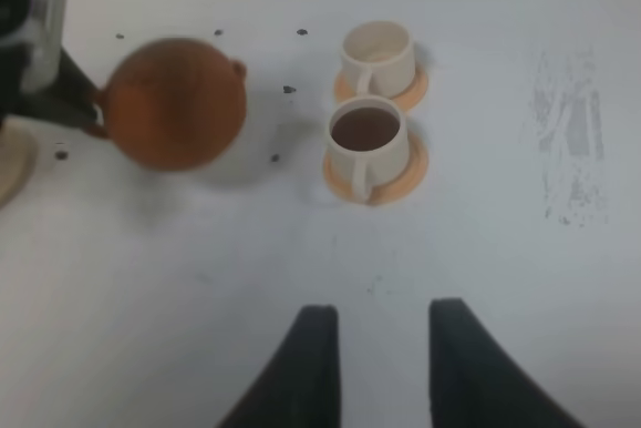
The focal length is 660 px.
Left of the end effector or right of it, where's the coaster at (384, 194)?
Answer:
right
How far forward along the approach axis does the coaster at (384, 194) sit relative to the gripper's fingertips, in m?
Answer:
0.304
